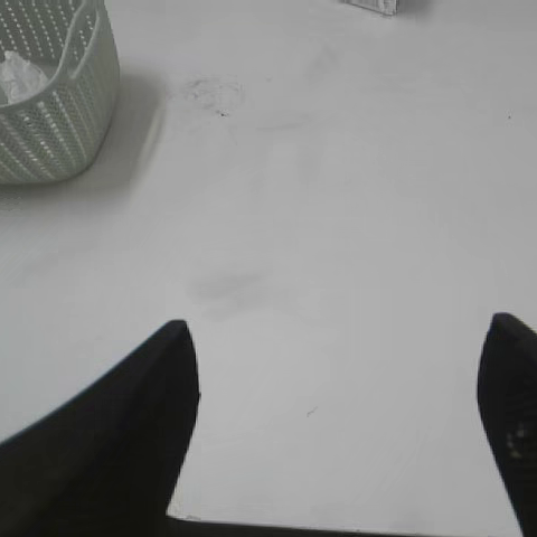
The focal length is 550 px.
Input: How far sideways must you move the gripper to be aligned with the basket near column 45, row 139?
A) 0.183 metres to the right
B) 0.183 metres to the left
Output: B
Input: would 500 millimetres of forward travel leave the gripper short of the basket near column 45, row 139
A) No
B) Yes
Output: A
